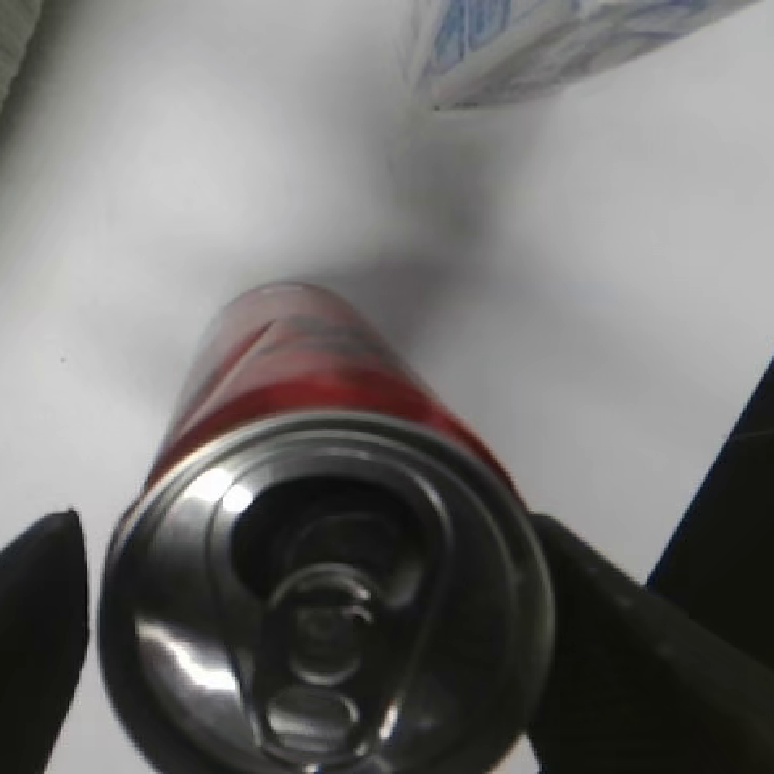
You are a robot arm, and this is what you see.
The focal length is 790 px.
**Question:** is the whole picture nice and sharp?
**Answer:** no, it's a bit soft and blurry, especially toward the background.

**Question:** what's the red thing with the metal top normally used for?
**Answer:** holding a drink

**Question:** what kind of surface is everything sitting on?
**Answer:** it's a plain white surface.

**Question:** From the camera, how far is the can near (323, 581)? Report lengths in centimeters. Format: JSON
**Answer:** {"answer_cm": 8.7}

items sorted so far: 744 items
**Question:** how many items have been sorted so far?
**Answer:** 744 items have been sorted so far.

